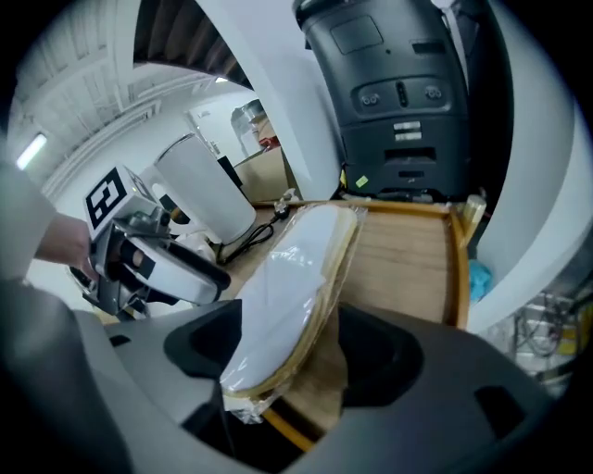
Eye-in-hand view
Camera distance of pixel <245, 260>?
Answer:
The estimated depth of pixel <245, 260> from the camera is 265 millimetres.
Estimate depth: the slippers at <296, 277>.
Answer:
The distance from the camera to the slippers at <296, 277> is 144 millimetres.
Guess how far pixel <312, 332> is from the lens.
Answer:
In camera coordinates, pixel <312, 332> has a depth of 103 millimetres.
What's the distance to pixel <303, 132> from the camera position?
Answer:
Pixel <303, 132> has a depth from the camera of 537 millimetres.
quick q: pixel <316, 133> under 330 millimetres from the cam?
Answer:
no
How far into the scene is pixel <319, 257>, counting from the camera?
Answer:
Pixel <319, 257> has a depth from the camera of 154 millimetres.
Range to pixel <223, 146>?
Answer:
The camera is separated from pixel <223, 146> by 2607 millimetres.
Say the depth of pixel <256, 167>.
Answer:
Judging by eye, pixel <256, 167> is 737 millimetres from the camera.
